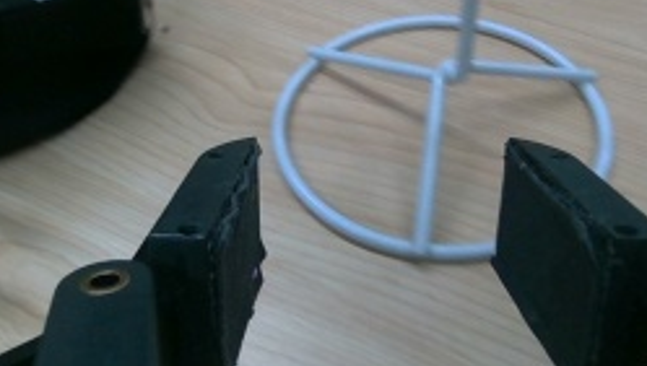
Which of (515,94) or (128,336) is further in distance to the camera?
(515,94)

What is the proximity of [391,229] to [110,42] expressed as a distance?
0.14m

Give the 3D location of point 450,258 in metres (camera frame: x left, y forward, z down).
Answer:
(-0.043, 0.191, 0.025)

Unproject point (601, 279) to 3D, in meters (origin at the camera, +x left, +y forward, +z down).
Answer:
(-0.035, 0.071, 0.012)

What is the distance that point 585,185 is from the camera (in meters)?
0.08

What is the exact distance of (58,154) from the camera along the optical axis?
243 millimetres

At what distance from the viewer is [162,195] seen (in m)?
0.22

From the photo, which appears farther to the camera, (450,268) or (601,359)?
(450,268)

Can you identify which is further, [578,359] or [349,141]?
[349,141]

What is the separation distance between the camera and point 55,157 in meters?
0.24

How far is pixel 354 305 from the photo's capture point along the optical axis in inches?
7.30

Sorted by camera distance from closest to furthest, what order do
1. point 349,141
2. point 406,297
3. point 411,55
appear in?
point 406,297
point 349,141
point 411,55

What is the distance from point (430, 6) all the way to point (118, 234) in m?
0.19

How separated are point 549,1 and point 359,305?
191 millimetres

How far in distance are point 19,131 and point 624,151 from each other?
24.9 centimetres

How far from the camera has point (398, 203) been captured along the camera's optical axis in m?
0.21

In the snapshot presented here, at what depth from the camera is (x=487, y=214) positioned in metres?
0.20

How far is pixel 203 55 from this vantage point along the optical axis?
0.906ft

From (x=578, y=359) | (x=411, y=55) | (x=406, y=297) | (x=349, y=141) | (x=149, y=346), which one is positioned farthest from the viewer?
(x=411, y=55)

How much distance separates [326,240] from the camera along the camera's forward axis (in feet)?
0.66

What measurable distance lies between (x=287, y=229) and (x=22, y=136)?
0.426ft

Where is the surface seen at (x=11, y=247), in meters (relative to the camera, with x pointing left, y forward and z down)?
(0.116, 0.214, 0.024)

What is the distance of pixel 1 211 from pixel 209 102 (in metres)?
0.09
